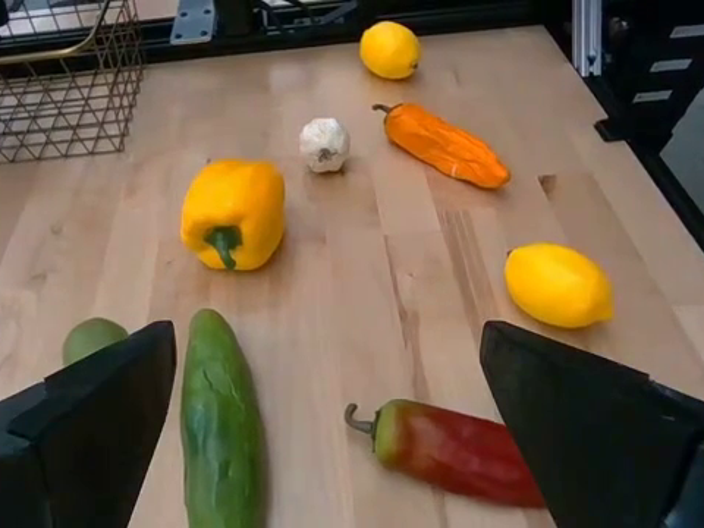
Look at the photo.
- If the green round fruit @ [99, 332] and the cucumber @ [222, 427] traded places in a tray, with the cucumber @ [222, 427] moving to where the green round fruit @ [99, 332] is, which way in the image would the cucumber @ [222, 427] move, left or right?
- left
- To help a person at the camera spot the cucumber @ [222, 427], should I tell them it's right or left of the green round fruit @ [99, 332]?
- right
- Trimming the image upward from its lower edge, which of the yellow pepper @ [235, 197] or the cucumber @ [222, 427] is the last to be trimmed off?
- the yellow pepper
